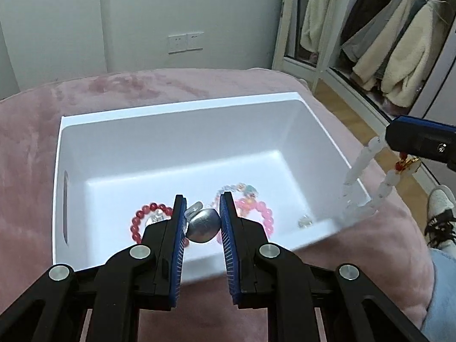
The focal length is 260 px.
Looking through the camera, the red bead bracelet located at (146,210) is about 298 mm away.
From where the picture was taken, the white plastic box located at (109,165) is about 306 mm away.
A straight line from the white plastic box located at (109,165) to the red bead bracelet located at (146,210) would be 70 mm long.
